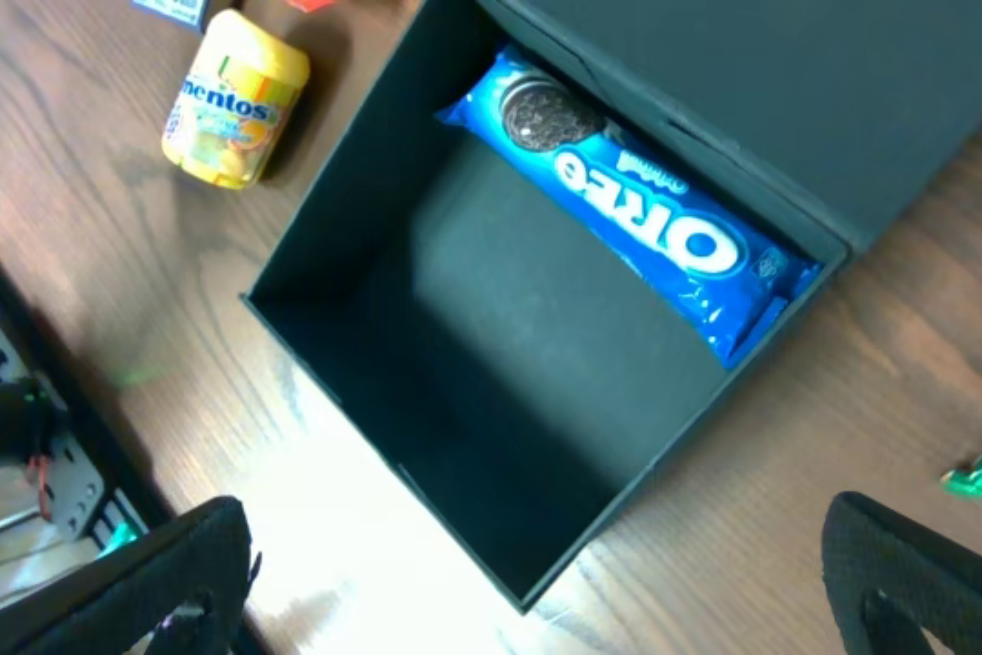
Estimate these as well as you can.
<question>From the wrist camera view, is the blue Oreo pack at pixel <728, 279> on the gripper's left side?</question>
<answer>no</answer>
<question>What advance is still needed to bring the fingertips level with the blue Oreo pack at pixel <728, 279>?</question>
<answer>about 6.0 in</answer>
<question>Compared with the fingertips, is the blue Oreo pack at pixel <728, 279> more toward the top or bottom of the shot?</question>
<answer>top</answer>
